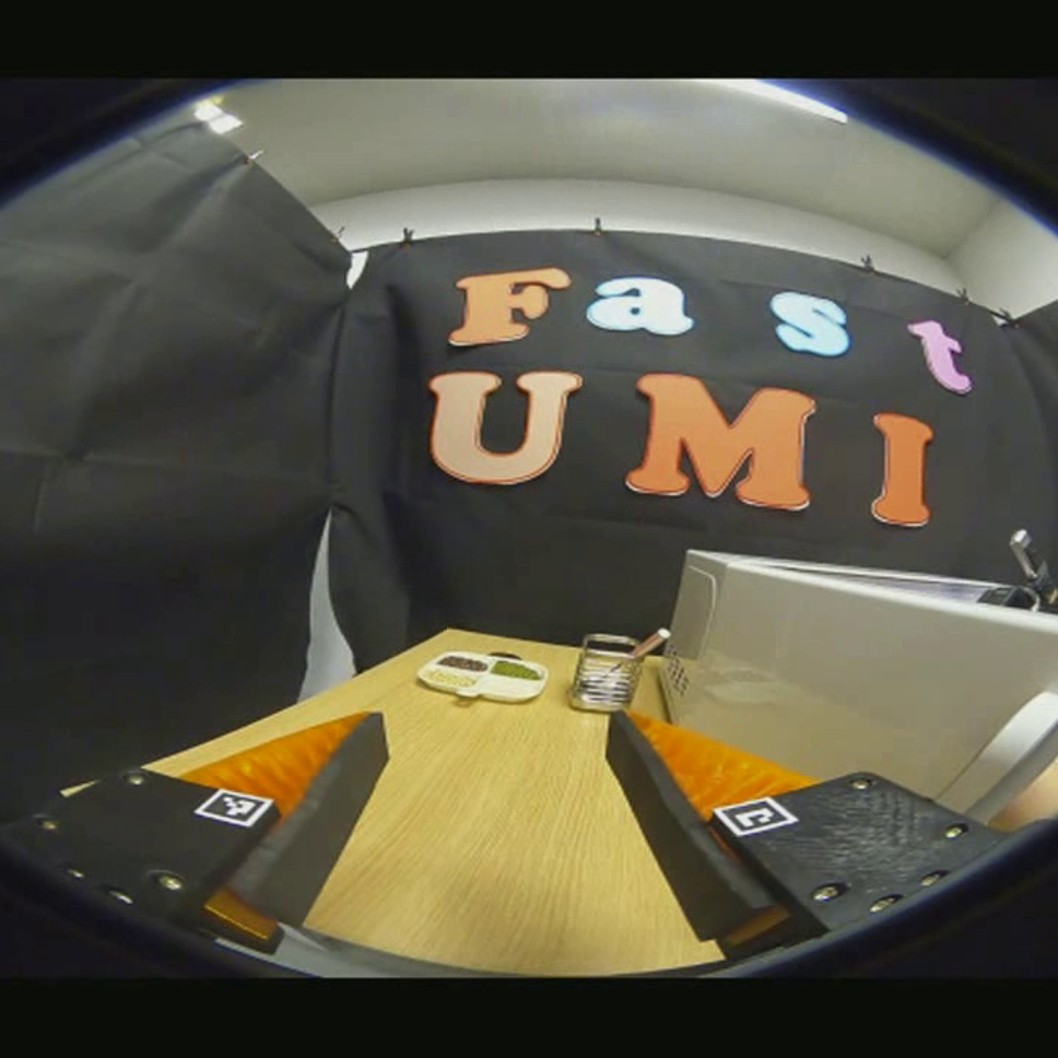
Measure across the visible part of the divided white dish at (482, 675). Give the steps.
True size ≈ 17.4 cm
Edge pixels: (419, 668), (545, 683)
Apparent size = √((545 - 419)² + (683 - 668)²) = 127 px
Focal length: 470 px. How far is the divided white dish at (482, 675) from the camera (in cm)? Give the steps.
Depth = focal length × true size / apparent size = 470 × 17.4 / 127 = 64.4 cm
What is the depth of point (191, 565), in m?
0.737
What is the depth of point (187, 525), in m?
0.712
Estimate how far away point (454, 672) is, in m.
0.621
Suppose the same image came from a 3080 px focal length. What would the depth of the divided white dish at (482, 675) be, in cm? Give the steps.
Depth = focal length × true size / apparent size = 3080 × 17.4 / 127 = 422.0 cm
